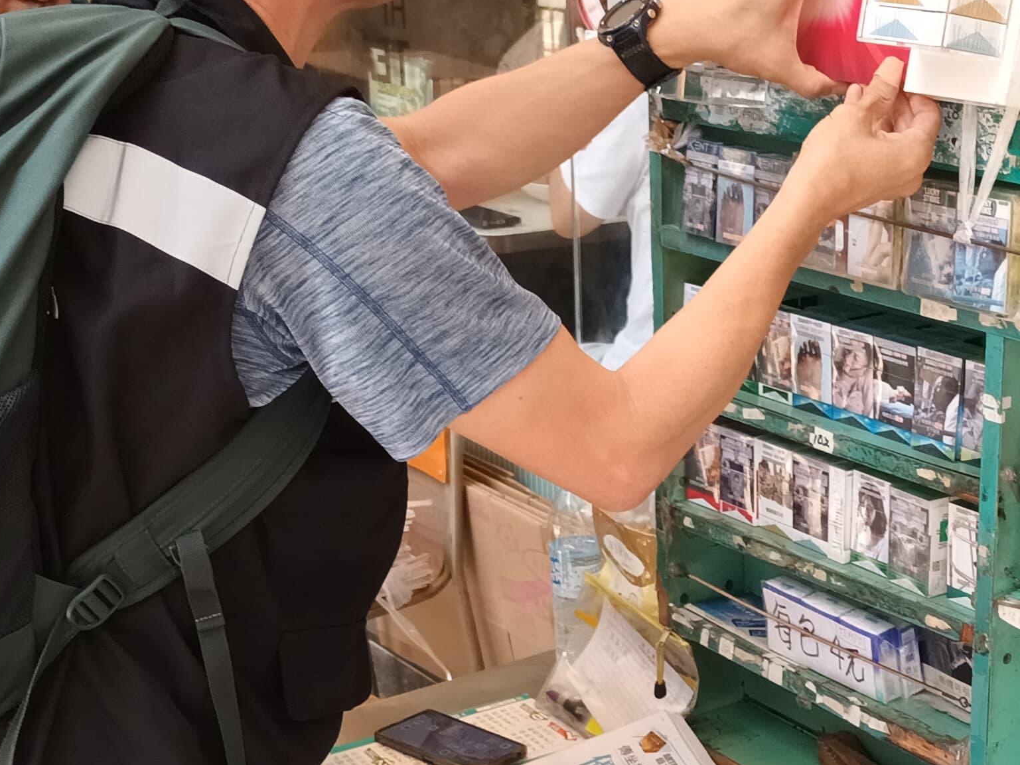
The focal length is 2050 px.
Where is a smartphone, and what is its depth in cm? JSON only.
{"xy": [451, 744], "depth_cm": 145.8}
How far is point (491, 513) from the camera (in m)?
2.046
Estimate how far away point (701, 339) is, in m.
0.995
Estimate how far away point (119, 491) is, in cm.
91.9
